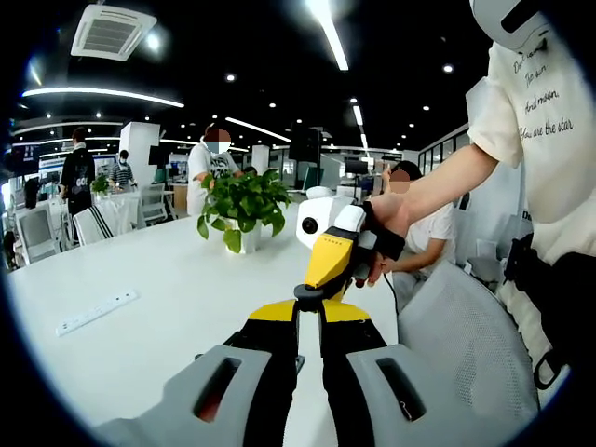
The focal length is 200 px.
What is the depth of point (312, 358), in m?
0.265
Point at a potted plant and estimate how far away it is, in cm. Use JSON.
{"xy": [245, 202], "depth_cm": 61.5}
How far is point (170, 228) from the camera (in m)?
0.893
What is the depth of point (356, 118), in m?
4.552
